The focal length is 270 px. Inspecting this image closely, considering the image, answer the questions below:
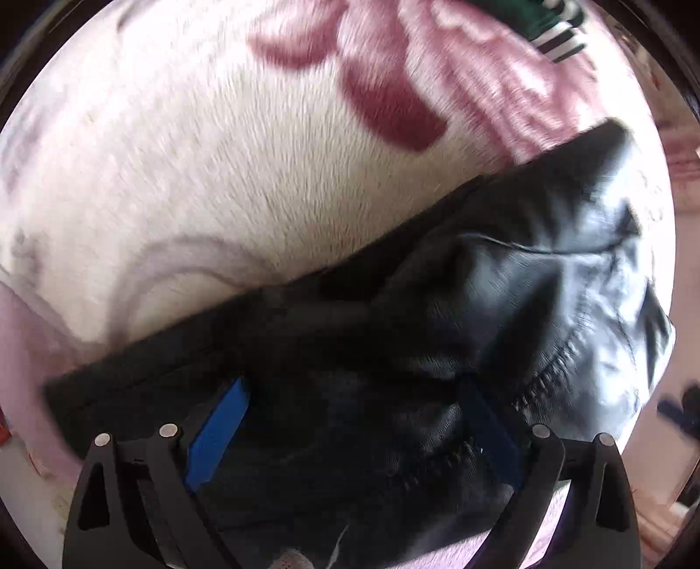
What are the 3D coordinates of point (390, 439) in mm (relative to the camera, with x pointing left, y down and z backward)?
(-19, 64, -105)

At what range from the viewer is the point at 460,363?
110mm

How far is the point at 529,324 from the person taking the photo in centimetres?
10.5

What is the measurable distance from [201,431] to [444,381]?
10.1cm

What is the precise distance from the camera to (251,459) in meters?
0.107

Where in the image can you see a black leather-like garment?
(503, 306)

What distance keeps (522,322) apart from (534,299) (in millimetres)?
13

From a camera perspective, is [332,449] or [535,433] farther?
[332,449]

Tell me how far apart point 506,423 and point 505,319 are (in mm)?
51

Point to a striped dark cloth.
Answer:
(556,30)

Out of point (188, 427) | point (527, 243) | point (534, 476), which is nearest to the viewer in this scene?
point (534, 476)

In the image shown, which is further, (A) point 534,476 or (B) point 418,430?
(B) point 418,430

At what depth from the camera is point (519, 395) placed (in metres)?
0.103

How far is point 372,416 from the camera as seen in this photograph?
110mm

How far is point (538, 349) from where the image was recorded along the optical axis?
0.104 meters

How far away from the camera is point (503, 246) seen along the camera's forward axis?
0.097 meters

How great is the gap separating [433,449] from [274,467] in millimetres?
74

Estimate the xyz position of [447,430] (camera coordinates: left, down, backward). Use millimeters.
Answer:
(-45, 61, -105)

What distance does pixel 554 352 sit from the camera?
10.3 cm
